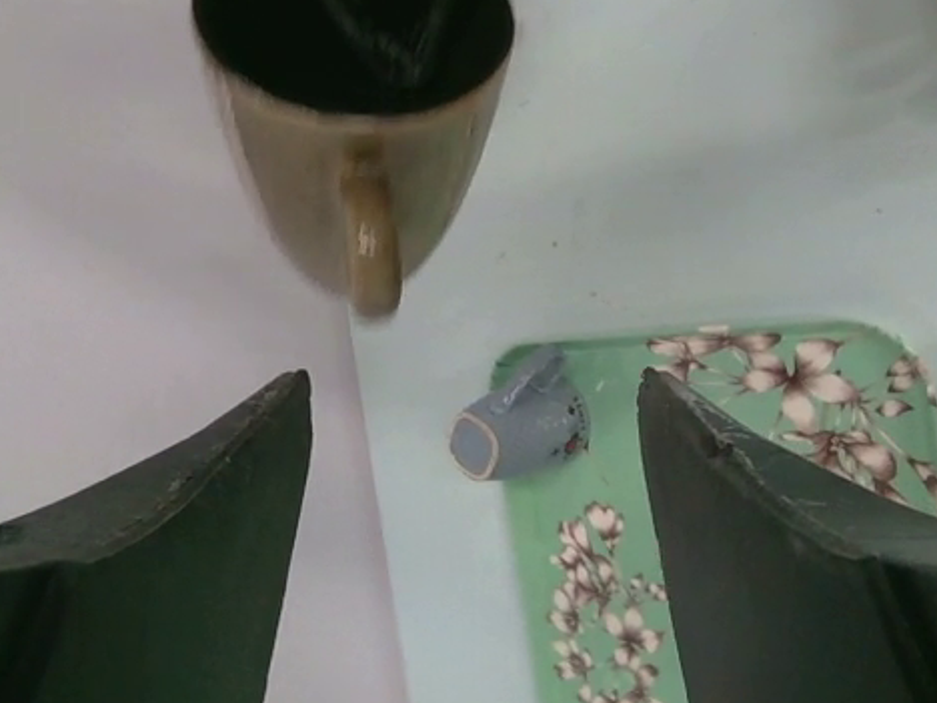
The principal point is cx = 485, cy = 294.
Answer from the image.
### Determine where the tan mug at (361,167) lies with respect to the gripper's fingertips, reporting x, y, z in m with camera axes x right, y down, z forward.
[-0.023, -0.044, 0.010]

